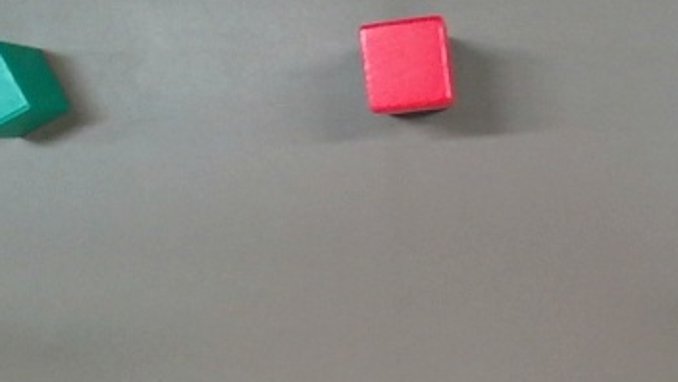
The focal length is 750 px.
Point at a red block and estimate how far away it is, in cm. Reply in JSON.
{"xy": [407, 64], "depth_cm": 45.0}
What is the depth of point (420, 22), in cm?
43.9
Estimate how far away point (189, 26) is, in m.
0.530
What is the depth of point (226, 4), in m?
0.525
